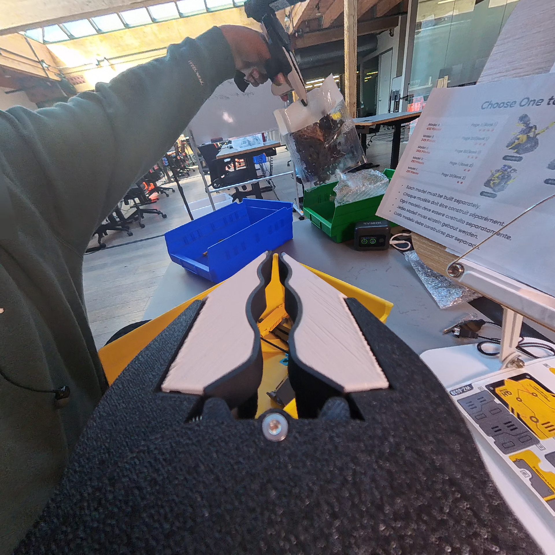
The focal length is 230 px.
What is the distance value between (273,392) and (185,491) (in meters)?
0.264

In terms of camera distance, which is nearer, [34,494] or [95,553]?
[95,553]

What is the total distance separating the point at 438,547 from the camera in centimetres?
3.7

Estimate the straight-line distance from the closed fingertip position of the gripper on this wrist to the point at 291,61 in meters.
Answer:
0.498

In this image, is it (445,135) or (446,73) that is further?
(446,73)

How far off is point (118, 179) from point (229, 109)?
2.179 meters

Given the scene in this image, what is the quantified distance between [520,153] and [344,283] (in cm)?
18.6

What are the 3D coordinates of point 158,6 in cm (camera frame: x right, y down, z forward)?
(-245.8, -561.3, 482.3)

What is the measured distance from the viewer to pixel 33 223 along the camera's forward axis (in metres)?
0.286

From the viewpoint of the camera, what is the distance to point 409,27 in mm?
4534

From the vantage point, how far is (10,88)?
4657 millimetres

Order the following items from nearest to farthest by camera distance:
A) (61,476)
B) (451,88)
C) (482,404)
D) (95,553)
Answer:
1. (95,553)
2. (451,88)
3. (482,404)
4. (61,476)

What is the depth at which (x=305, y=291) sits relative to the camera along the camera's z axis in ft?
0.329

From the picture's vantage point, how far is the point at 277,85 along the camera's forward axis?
474 mm

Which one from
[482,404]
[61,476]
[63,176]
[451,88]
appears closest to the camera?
[451,88]

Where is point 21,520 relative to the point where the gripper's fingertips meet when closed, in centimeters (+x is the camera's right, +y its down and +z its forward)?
(-25.3, 25.5, 7.8)

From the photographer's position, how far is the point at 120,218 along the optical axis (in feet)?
12.465

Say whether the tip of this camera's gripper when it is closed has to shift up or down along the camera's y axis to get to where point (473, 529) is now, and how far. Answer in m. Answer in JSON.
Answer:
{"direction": "down", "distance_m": 0.056}

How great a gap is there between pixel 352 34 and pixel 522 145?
5.802m

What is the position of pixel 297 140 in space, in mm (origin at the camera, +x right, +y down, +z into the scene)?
(45, -313, 530)

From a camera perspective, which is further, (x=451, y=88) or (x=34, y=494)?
(x=34, y=494)

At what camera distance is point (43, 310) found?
29.3 centimetres

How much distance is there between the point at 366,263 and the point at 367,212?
14.2cm

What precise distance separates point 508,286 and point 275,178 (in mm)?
4969

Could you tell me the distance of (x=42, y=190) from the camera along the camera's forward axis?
1.009 ft

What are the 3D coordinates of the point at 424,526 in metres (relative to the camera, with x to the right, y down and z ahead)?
(0.025, 0.042, 0.039)

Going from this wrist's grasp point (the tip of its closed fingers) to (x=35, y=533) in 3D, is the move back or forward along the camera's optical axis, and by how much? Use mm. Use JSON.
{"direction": "back", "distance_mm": 112}
